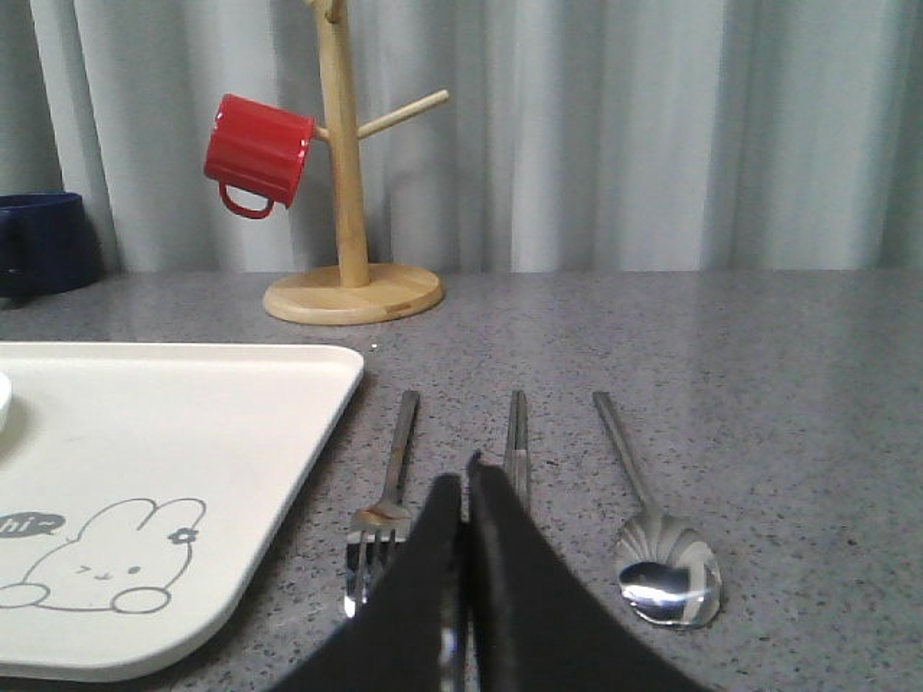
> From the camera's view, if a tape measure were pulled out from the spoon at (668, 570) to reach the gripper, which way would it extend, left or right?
left
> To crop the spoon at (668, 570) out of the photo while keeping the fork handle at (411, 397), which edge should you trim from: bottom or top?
bottom
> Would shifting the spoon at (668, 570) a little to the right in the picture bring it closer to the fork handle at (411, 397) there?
no
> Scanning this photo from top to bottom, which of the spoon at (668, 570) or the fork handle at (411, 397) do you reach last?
the spoon
